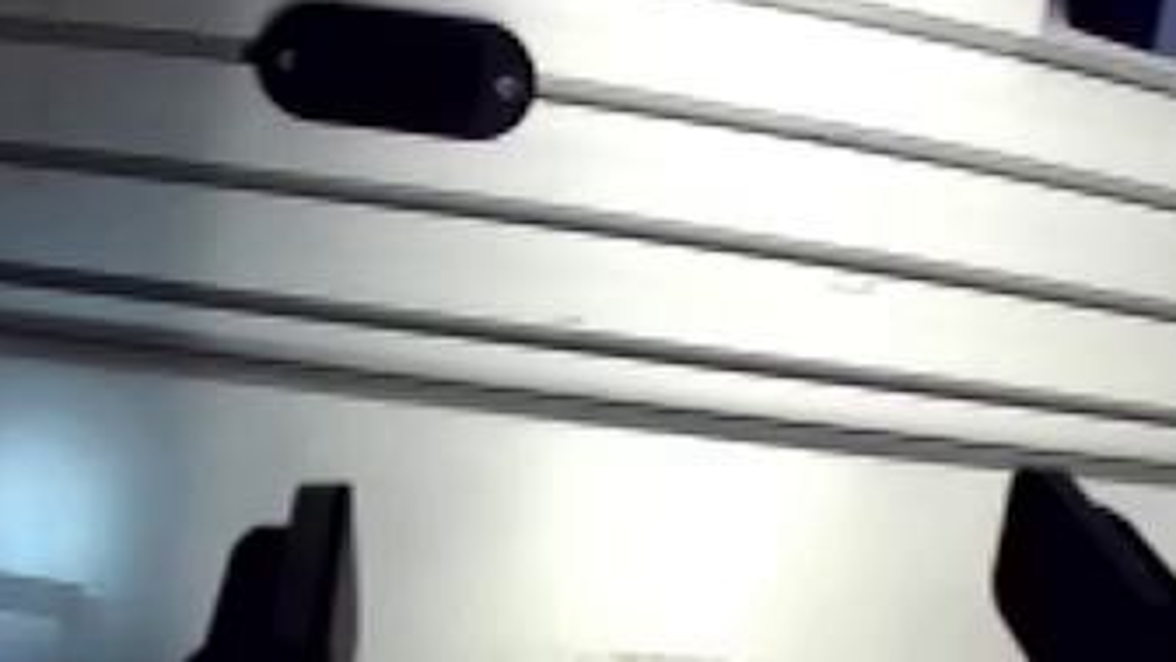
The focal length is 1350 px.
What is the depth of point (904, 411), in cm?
56.0
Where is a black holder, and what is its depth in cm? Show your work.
Location: (400, 64)
Opposite edges: (243, 51), (538, 87)
Apparent size = sqrt((538 - 243)**2 + (87 - 51)**2) = 297 px
Real size ~ 11.2 cm
Distance = focal length * real size / apparent size = 1350 * 11.2 / 297 = 50.9 cm
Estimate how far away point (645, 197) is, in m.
0.524
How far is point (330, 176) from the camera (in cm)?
51.8
